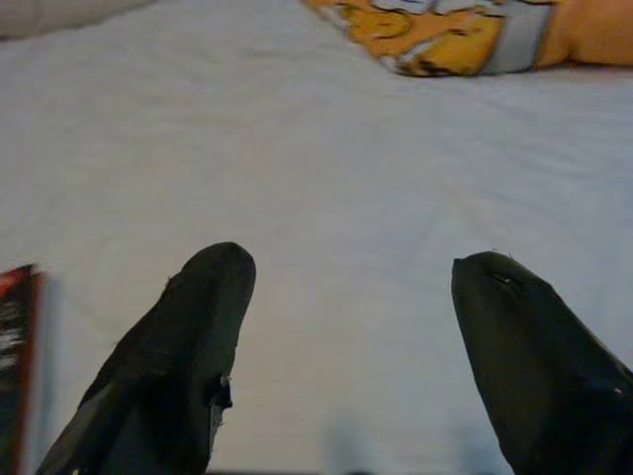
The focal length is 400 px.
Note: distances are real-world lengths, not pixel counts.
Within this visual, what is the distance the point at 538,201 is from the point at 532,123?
0.362 ft

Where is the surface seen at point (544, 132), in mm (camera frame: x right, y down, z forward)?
(209, -102, 377)

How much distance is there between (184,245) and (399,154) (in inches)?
8.57

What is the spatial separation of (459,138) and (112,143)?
41.6 centimetres

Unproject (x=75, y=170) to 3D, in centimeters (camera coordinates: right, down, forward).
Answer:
(-29.1, -8.4, 48.1)

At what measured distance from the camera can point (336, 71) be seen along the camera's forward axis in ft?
1.75

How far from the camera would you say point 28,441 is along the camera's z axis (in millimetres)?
253

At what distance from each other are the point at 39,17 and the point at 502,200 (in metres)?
1.06

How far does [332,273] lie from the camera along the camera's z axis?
31.2 centimetres

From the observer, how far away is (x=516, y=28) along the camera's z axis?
43.4cm

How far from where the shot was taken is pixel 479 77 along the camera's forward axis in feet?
1.51

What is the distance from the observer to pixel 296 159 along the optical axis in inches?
16.49

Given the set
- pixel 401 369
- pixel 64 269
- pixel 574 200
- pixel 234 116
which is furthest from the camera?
pixel 234 116

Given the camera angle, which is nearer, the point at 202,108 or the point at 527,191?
the point at 527,191

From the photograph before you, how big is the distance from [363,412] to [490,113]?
1.061 feet

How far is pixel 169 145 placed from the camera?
19.04 inches

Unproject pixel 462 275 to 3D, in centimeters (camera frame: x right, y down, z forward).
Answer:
(3.5, 0.8, 9.9)

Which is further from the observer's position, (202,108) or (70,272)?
(202,108)

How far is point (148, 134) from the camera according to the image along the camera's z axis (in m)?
0.51

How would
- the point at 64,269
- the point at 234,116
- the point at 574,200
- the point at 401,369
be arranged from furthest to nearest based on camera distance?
the point at 234,116, the point at 64,269, the point at 574,200, the point at 401,369

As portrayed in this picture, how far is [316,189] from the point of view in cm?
38.1

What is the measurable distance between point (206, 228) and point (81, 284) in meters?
0.11
